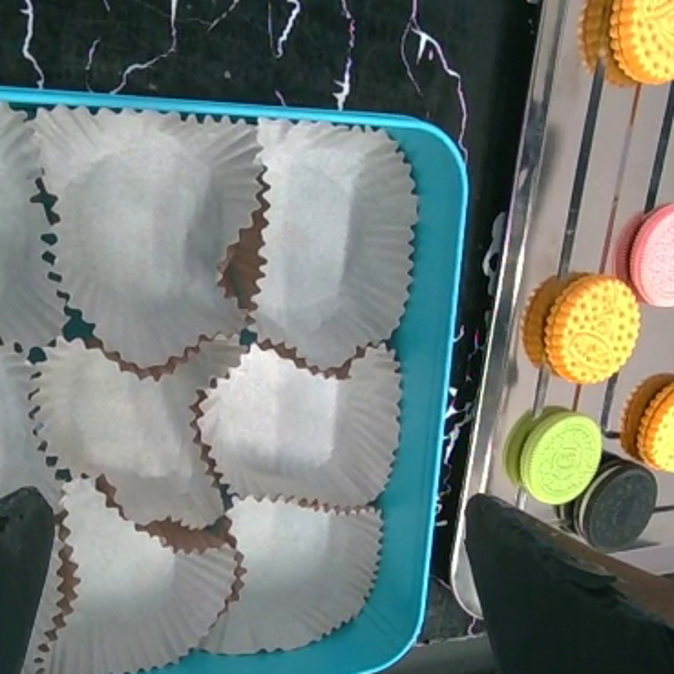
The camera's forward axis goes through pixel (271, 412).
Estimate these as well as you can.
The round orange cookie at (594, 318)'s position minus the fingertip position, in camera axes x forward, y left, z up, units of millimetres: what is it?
(155, -141, 59)

